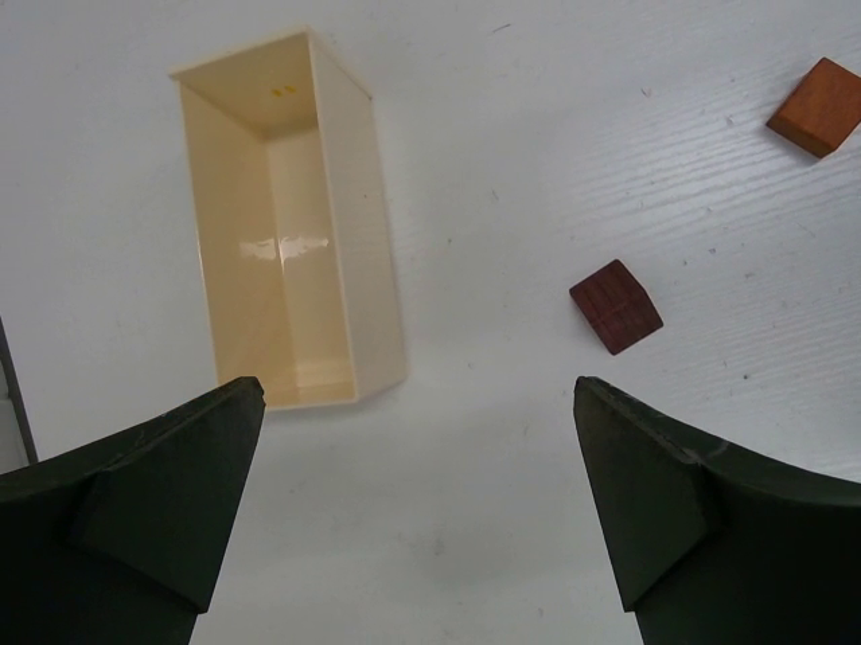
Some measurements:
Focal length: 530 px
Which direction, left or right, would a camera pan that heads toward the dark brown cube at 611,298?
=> right
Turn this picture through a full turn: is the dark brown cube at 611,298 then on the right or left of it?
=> right
